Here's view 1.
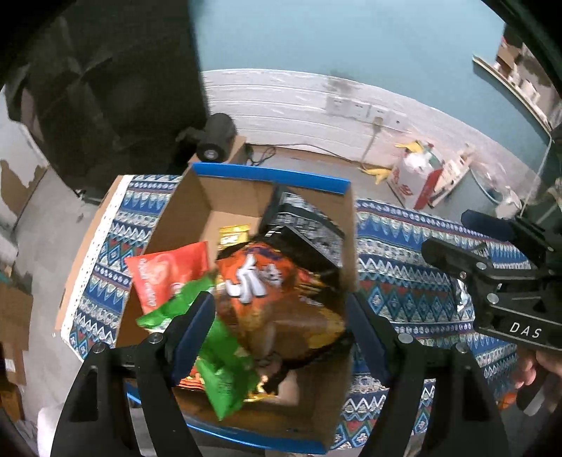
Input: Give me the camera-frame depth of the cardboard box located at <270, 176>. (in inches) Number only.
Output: 10.9
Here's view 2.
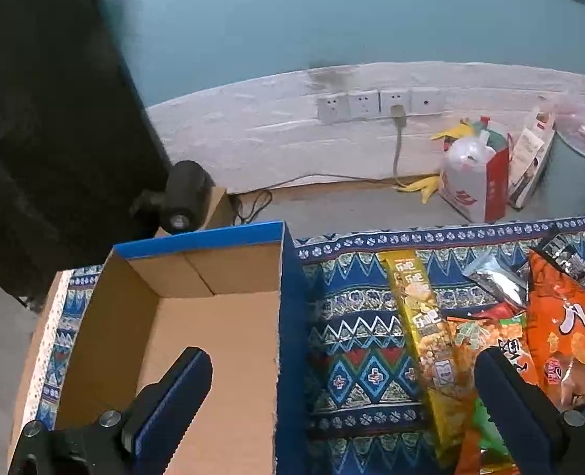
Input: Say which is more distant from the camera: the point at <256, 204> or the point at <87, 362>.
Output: point at <256, 204>
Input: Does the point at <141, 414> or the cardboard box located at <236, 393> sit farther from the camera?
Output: cardboard box located at <236, 393>
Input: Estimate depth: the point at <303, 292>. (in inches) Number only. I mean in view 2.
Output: 13.6
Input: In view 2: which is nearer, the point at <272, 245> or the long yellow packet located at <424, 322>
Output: long yellow packet located at <424, 322>
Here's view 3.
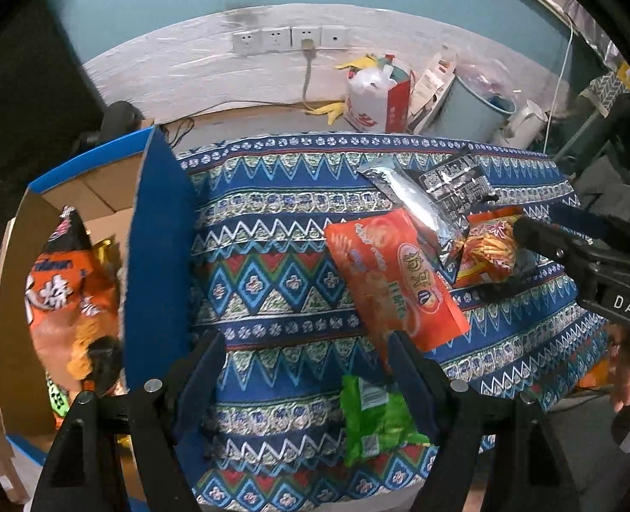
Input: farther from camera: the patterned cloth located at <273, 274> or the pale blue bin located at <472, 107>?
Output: pale blue bin
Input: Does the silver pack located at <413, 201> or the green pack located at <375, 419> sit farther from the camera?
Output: silver pack
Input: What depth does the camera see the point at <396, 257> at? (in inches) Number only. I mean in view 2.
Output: 13.2
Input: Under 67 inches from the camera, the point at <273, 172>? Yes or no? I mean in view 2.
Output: yes
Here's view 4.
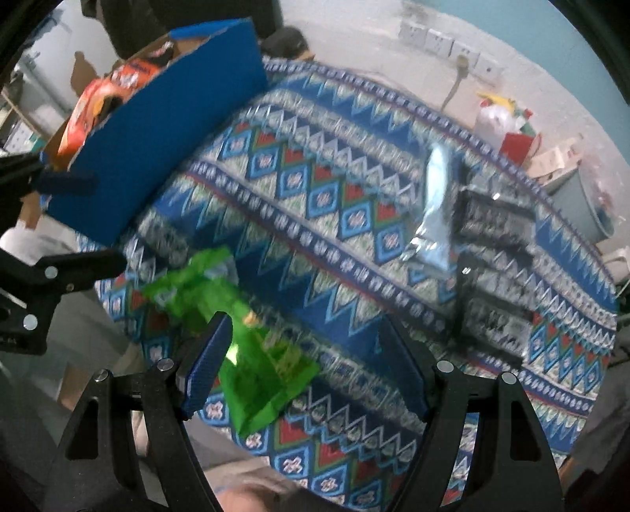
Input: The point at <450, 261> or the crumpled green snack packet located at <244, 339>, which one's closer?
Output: crumpled green snack packet located at <244, 339>
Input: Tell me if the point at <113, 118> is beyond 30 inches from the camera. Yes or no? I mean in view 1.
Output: no
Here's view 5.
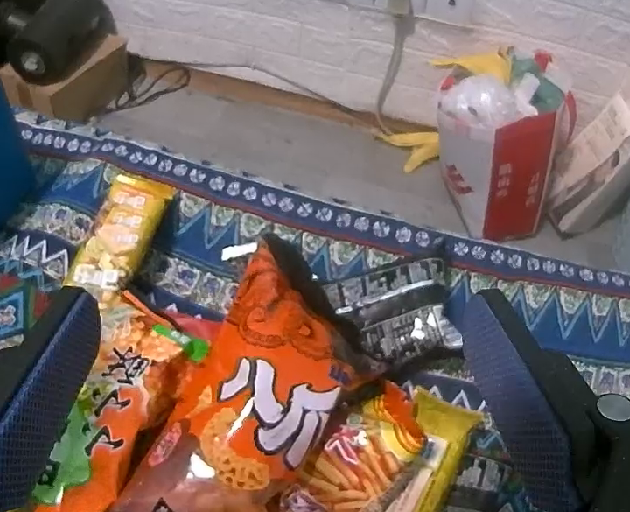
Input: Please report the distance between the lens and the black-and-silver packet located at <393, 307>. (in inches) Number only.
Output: 12.8
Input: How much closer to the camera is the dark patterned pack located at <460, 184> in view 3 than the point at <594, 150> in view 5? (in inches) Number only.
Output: 20.4
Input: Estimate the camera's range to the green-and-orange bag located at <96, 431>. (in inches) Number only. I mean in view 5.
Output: 9.2
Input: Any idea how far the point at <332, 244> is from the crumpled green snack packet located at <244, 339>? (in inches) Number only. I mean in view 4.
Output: 4.5
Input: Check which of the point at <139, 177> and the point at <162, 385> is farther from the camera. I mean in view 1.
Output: point at <139, 177>
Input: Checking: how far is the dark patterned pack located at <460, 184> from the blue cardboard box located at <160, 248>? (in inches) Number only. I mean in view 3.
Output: 12.4
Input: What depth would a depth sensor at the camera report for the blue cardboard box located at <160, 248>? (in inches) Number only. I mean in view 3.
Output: 7.0
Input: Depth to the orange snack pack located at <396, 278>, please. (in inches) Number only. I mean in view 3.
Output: 9.0
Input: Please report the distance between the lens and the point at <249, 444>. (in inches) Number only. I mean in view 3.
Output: 6.9
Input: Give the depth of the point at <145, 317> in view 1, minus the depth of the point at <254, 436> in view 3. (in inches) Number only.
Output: -1.6
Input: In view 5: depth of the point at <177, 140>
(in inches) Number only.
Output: 38.6
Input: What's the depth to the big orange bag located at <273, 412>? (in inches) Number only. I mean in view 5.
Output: 9.0
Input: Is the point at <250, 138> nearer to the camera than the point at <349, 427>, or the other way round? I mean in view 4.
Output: point at <349, 427>
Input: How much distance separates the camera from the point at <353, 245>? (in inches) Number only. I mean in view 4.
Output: 8.3
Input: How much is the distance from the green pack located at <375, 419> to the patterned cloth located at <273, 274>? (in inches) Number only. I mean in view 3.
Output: 6.0
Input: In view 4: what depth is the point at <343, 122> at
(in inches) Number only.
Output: 9.5
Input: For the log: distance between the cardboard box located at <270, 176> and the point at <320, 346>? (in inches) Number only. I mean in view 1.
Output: 8.3
